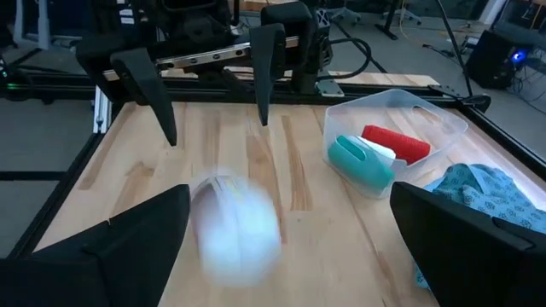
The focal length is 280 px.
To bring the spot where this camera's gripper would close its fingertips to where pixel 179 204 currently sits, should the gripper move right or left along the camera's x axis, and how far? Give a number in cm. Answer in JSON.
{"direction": "left", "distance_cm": 4.2}

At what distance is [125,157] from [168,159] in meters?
0.06

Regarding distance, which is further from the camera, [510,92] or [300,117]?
[510,92]

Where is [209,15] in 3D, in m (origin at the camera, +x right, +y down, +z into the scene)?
(-0.051, -0.110, 0.224)

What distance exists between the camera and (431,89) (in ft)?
2.16

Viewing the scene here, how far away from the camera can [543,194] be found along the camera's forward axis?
0.42 meters

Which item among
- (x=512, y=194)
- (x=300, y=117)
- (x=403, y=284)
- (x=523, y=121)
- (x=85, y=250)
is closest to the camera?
(x=85, y=250)

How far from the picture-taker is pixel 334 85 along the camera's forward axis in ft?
2.01

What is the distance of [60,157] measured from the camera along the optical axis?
158.6cm

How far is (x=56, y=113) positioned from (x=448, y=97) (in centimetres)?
232.3

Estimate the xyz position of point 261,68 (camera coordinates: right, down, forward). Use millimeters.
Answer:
(-9, -69, 231)

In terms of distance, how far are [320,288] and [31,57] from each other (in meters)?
3.26

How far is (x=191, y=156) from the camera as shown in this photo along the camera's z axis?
43.1 cm

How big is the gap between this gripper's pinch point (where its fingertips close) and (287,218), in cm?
25.2

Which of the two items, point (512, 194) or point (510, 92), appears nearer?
point (512, 194)

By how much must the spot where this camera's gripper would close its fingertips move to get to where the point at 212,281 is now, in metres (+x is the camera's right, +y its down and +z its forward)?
(-0.071, 0.115, 0.173)

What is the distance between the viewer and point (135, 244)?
0.225 ft

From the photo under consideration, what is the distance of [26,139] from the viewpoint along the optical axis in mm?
1689

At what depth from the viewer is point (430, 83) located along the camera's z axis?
72.6 centimetres

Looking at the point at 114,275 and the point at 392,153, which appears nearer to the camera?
the point at 114,275

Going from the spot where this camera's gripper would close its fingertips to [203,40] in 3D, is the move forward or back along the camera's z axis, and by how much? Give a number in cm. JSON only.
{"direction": "forward", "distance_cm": 12.3}

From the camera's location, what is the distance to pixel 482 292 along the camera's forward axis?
0.07 meters

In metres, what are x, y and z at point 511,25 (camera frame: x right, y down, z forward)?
(2.743, -1.446, 3.133)

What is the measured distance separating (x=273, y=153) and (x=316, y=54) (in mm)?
216

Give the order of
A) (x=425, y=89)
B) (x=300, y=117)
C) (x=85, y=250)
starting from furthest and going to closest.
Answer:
(x=425, y=89) > (x=300, y=117) > (x=85, y=250)

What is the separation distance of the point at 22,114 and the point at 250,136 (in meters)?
2.20

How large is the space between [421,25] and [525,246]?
588.3 cm
